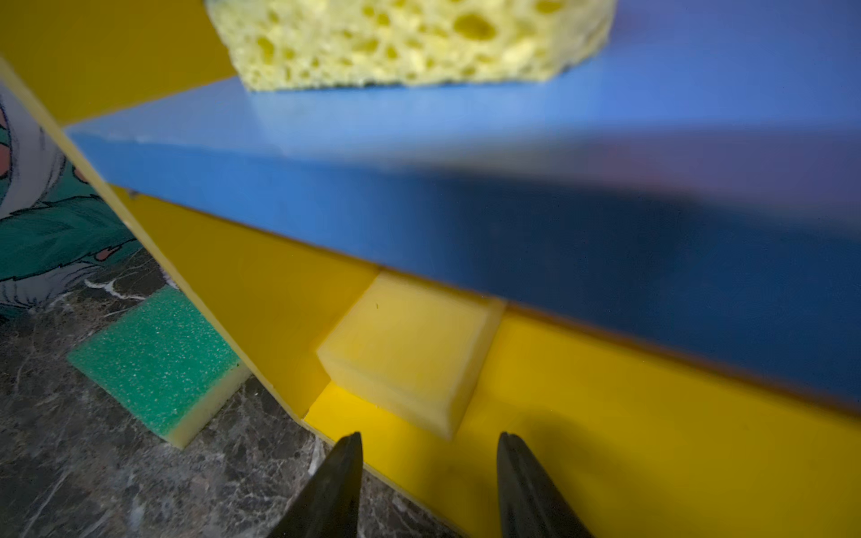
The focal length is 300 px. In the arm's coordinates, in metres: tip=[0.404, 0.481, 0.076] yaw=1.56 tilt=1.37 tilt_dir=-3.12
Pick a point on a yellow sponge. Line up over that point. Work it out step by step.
Yellow sponge: at (409, 354)
Going straight down, the gripper lands at: (439, 502)
Error right in the picture ≈ -0.008 m
Error up in the picture ≈ 0.044 m
Picture right, in the arm's axes = (cos(yaw), sin(yaw)) = (cos(1.56), sin(1.56)) = (0.011, 1.000)
Picture up, in the arm's axes = (-sin(yaw), cos(yaw)) = (-1.000, 0.011)
Move = error right * picture right + error up * picture up = -0.008 * (0.011, 1.000) + 0.044 * (-1.000, 0.011) = (-0.044, -0.008) m
Goal = tip + move = (0.404, 0.481) + (-0.044, -0.008) = (0.360, 0.473) m
Distance to move = sqrt((-0.044)^2 + (-0.008)^2) = 0.045 m
Lined up before moving (within 0.02 m)? 0.045 >= 0.02, so no
